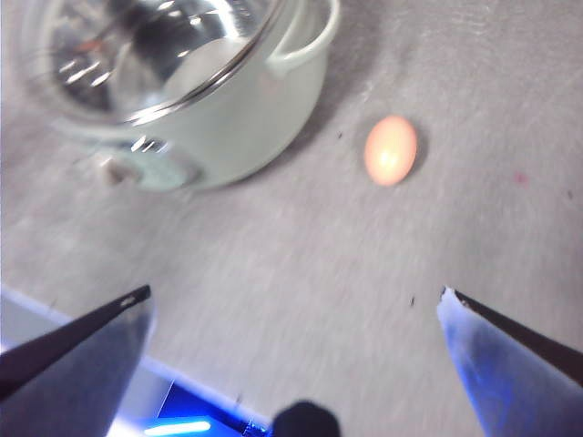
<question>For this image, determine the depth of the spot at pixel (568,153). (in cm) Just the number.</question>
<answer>33.7</answer>
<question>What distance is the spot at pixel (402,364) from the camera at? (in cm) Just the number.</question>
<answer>32.0</answer>
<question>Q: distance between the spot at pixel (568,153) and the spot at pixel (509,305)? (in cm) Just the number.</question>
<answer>13.6</answer>
